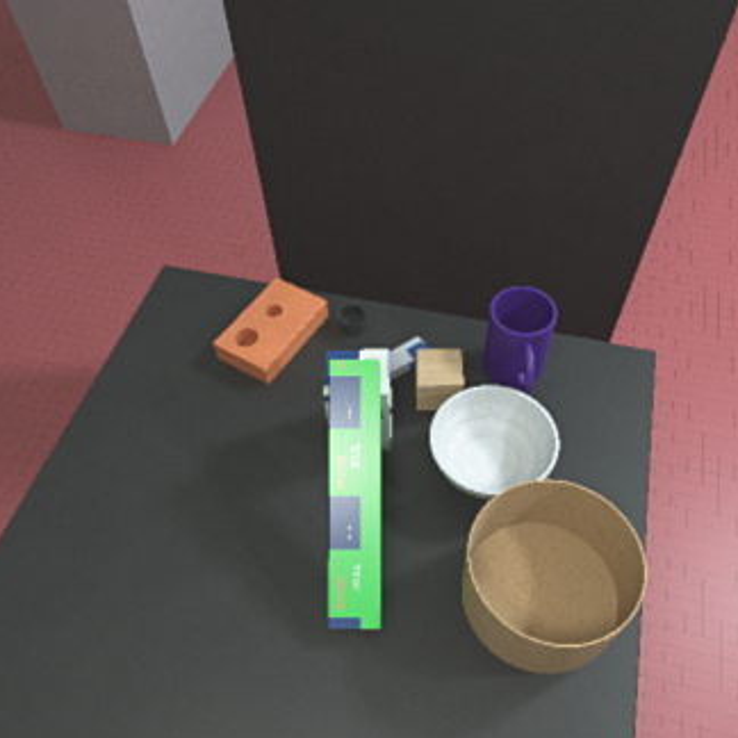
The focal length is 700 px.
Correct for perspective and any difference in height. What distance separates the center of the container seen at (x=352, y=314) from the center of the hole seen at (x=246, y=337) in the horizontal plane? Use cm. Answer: 12 centimetres
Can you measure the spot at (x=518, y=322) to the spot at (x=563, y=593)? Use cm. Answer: 30 centimetres
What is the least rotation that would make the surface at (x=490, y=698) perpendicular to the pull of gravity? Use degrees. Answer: 0 degrees
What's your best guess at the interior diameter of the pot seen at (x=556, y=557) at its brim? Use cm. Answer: 14 centimetres
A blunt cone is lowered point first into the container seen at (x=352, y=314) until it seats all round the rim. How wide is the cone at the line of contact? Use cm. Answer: 3 centimetres
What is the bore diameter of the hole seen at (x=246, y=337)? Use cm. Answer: 3 centimetres
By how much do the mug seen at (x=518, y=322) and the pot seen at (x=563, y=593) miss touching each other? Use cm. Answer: 12 centimetres
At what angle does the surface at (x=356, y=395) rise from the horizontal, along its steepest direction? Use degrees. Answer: 29 degrees
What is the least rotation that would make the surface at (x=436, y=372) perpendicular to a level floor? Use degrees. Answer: 89 degrees
